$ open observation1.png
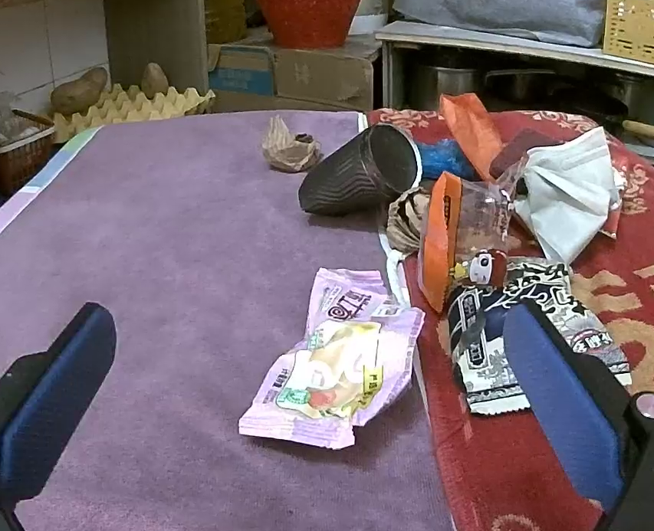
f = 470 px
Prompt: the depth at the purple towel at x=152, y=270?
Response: 323 mm

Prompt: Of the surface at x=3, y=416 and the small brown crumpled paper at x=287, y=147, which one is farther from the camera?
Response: the small brown crumpled paper at x=287, y=147

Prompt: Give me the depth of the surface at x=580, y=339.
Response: 224 mm

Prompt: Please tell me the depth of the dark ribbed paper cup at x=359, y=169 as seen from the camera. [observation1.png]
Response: 329 mm

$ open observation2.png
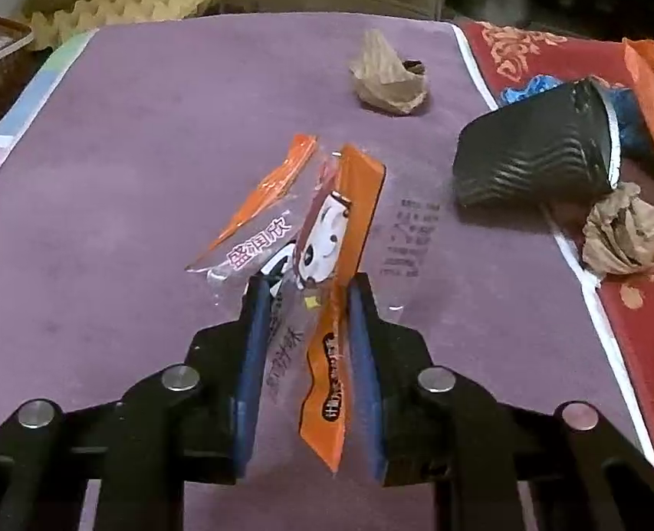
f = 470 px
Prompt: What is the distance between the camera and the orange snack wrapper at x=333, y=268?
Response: 124 mm

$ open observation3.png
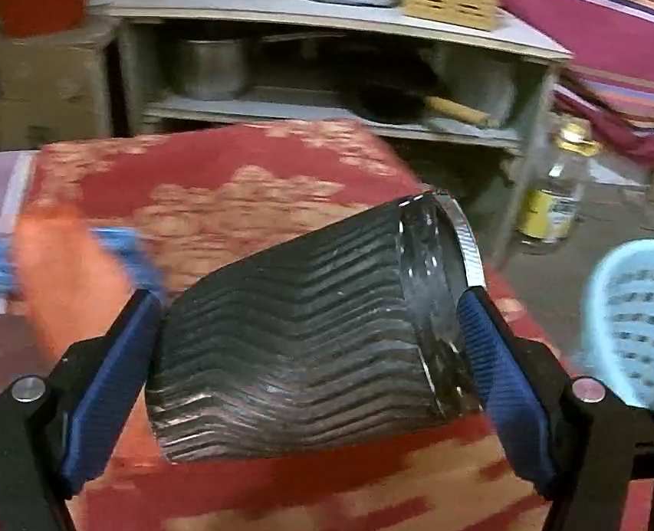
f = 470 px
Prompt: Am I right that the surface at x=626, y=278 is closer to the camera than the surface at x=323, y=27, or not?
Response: yes

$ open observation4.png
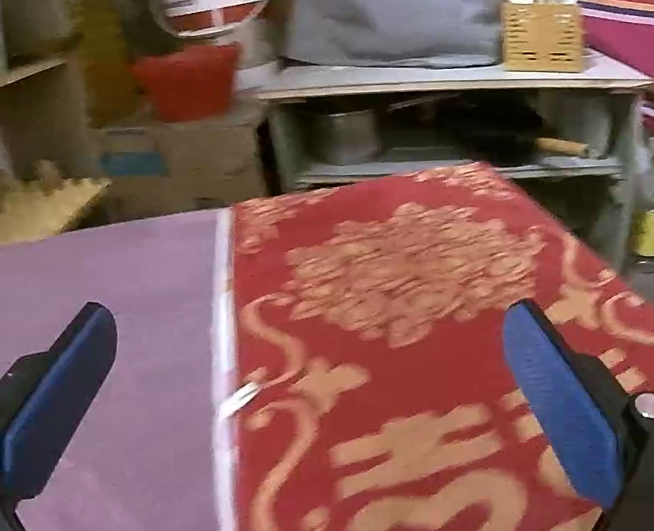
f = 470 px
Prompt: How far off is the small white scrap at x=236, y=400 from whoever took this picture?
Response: 326 mm

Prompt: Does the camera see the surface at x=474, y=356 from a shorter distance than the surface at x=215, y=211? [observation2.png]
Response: yes

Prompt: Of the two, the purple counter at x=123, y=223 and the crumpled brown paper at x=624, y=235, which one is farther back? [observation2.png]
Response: the purple counter

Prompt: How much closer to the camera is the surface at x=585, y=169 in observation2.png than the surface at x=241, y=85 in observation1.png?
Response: 706 mm

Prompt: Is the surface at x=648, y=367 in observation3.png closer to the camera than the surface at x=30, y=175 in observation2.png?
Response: no

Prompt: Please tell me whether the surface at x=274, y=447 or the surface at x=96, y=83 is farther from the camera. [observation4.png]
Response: the surface at x=96, y=83

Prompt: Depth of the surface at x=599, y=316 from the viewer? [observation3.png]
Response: 270 mm

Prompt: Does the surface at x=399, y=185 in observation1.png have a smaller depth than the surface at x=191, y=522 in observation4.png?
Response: no

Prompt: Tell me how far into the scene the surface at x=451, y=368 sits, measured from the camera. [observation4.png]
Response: 327 mm

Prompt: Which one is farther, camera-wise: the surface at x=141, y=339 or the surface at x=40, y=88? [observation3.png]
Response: the surface at x=40, y=88

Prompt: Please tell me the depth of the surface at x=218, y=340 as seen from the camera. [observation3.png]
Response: 106 mm

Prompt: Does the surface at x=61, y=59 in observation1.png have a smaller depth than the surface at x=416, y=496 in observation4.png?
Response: no

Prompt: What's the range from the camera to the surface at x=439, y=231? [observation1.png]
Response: 254 mm

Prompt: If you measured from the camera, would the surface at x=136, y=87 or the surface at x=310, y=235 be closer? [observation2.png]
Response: the surface at x=310, y=235

